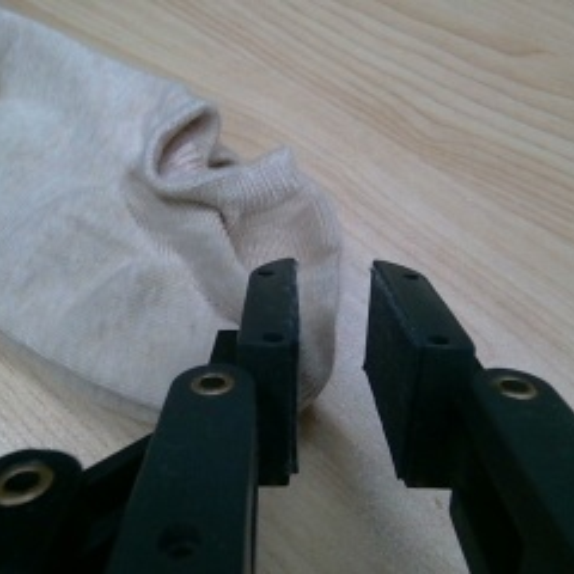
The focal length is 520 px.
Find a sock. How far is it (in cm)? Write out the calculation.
Pixel: (32, 161)
Edges: (7, 336), (147, 74)
Apparent span = sqrt((147 - 7)^2 + (336 - 74)^2) = 297 px
Actual span: about 8.1 cm
Distance = focal length * actual span / apparent span = 520 * 8.1 / 297 = 14.2 cm
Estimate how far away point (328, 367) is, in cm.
11.8
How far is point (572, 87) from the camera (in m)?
0.19
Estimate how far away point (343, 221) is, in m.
0.16
